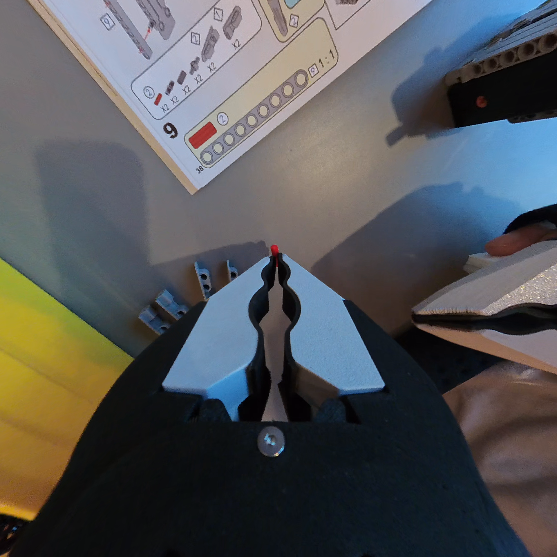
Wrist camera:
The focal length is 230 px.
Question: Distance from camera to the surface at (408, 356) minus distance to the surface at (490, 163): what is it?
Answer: About -10.1 centimetres.

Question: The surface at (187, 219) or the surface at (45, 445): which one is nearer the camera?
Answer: The surface at (45, 445) is nearer.

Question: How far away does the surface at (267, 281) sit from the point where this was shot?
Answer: 12.5 centimetres.

